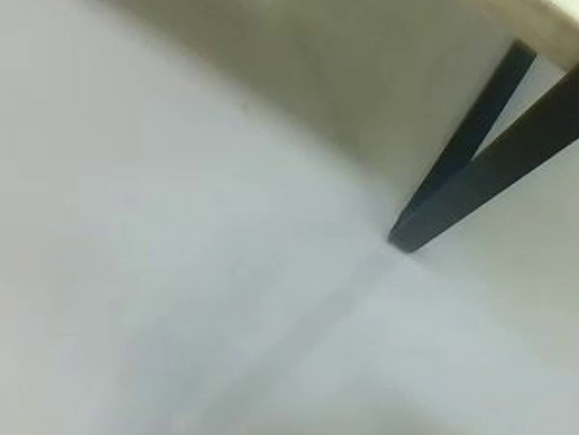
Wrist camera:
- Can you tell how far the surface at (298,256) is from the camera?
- I'd estimate 251 millimeters.
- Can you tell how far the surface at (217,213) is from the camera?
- I'd estimate 256 millimeters.
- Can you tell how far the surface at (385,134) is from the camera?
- I'd estimate 262 millimeters.
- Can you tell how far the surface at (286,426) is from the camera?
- I'd estimate 235 millimeters.
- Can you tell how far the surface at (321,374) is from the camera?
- I'd estimate 239 millimeters.
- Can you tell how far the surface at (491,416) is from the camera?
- I'd estimate 233 millimeters.
